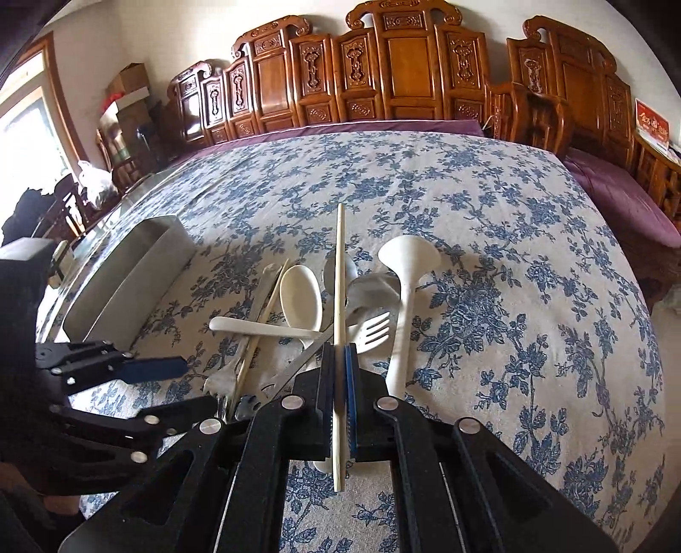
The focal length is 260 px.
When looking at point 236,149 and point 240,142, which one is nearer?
point 236,149

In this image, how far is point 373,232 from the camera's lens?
10.31 inches

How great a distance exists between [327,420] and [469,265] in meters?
0.19

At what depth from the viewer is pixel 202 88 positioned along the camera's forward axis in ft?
3.79

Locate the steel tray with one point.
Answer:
(128, 272)

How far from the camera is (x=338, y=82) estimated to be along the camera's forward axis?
3.102ft

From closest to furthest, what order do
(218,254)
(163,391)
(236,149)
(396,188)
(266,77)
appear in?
(163,391), (218,254), (396,188), (236,149), (266,77)

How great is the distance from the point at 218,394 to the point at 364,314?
0.399 feet

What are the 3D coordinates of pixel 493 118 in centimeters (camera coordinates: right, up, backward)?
(55.5, 60.5, -67.2)

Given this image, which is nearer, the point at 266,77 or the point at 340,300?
the point at 340,300

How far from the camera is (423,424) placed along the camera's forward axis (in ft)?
0.22

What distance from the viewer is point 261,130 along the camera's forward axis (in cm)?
123.1

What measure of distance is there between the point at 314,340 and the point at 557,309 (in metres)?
0.20

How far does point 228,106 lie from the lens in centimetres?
119.0

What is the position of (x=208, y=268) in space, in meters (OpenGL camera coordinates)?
(-0.149, 0.021, -0.275)

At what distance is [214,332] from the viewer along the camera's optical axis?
21.1cm

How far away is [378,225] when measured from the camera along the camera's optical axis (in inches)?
10.55

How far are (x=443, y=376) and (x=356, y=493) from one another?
9.1cm
